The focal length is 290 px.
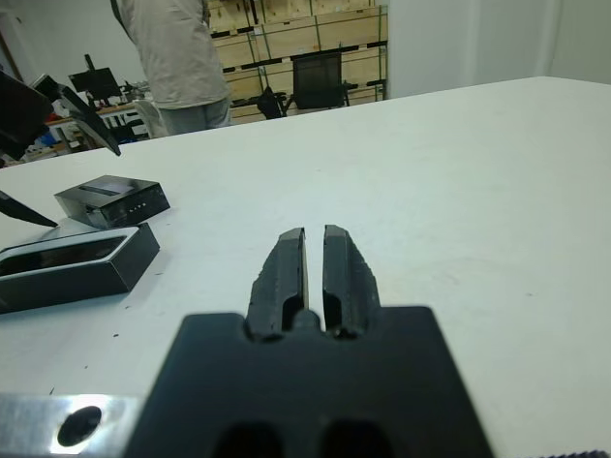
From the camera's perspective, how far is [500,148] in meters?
0.31

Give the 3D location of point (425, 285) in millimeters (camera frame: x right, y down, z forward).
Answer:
(60, 28, 139)

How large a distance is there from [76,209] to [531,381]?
34.9 cm

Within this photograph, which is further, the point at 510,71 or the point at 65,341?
the point at 510,71

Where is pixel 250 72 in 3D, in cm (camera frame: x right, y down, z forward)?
(-49.0, -139.6, 266.7)

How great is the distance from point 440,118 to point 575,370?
0.44m

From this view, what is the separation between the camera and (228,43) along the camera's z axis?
2583 mm

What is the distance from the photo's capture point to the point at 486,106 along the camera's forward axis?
18.88 inches

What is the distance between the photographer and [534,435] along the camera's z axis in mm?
76

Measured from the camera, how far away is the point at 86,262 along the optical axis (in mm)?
164

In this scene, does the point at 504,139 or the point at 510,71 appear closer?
the point at 504,139

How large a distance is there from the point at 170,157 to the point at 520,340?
518mm

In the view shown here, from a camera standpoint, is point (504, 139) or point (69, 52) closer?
point (504, 139)

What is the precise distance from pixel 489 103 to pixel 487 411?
0.55 metres

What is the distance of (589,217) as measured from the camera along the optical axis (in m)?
0.17

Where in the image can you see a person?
(174,55)

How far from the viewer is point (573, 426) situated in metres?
0.08

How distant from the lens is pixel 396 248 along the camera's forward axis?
17.2 cm
